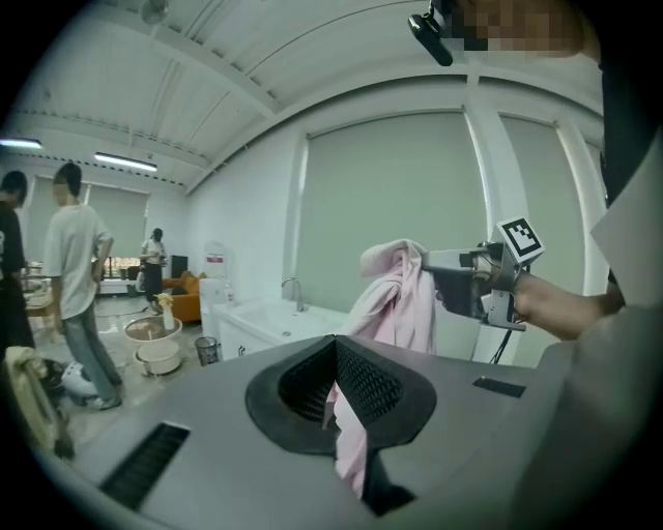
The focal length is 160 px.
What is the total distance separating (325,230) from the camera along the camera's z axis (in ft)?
4.617

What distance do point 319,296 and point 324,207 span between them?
32.88 inches

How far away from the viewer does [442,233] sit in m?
0.974

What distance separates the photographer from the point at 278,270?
1447mm

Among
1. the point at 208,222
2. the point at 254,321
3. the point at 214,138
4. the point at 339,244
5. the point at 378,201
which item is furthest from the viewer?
the point at 208,222

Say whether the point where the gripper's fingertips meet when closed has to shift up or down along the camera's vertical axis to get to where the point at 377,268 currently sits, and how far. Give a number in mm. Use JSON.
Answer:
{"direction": "up", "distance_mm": 38}

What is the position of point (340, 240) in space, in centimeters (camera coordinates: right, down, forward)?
(6.7, -16.7, 134.0)

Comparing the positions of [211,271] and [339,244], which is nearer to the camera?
[339,244]

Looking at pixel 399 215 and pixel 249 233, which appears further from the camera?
pixel 249 233

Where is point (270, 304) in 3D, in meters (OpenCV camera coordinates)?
(-0.529, 0.387, 1.260)

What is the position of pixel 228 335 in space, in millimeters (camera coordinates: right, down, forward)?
(-796, 583, 995)

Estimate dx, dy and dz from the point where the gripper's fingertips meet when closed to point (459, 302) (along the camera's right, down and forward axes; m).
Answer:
(0.203, 0.018, 0.103)

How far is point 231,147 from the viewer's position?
181.5cm

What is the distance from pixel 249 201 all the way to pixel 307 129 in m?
1.091

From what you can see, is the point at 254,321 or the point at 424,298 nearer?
the point at 424,298

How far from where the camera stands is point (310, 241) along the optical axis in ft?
4.871

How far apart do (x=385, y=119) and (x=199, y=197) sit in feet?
12.685

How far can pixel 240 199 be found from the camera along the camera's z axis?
183.4 centimetres

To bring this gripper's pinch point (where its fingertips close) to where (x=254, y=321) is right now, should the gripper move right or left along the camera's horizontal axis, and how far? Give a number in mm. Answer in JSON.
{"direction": "left", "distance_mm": 570}

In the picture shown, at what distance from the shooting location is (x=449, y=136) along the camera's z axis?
35.56 inches

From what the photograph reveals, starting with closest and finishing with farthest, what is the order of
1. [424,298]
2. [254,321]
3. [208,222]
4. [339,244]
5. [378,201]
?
[424,298] < [254,321] < [378,201] < [339,244] < [208,222]

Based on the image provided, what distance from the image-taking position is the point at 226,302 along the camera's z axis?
41.98 inches

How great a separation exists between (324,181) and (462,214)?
3.977ft

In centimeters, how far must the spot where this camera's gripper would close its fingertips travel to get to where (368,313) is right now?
11.5

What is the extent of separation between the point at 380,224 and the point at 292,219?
0.839 m

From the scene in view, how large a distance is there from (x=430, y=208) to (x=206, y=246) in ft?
8.028

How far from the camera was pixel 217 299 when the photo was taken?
5.557ft
